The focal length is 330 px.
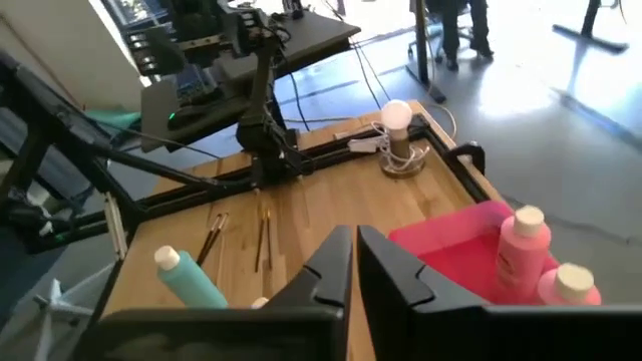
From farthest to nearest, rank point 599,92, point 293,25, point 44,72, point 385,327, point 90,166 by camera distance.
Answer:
point 44,72 > point 599,92 > point 293,25 > point 90,166 > point 385,327

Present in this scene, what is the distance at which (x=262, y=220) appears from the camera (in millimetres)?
692

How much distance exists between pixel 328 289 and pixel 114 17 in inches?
159.15

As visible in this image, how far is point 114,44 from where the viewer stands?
3115 mm

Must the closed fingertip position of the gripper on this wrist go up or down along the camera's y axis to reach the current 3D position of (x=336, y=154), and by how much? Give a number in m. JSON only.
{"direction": "up", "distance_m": 0.081}

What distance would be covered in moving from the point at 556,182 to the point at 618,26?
197.1 cm

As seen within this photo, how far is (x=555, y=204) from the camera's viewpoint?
1553 mm

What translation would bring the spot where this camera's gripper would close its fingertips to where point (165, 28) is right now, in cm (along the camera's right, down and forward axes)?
(-22.0, -21.5, 30.5)

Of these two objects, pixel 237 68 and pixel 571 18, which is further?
pixel 571 18

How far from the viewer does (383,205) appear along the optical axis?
25.20 inches

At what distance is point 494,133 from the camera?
2.054 meters

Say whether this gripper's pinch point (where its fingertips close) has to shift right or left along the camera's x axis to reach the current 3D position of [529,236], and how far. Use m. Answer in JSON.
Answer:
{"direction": "right", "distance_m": 0.209}

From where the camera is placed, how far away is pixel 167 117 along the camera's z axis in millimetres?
1034

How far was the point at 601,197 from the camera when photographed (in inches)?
59.76

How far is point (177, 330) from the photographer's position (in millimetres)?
34

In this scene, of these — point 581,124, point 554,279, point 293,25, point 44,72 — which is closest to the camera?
point 554,279

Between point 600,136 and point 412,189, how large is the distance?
1807mm

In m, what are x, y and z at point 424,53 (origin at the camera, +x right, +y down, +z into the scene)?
(0.778, -1.021, 2.594)

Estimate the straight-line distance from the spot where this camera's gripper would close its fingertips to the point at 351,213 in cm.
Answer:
53.9

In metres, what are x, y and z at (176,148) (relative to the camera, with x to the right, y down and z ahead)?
(-0.438, -0.093, 0.934)

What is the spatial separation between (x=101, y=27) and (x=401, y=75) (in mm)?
2842

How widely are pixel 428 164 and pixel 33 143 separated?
79.1 centimetres

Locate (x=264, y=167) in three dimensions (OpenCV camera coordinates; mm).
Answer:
(-148, -31, 763)

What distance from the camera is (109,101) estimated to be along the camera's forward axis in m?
3.356

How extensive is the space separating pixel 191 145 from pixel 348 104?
6.577 feet

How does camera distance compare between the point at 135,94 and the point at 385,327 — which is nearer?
the point at 385,327
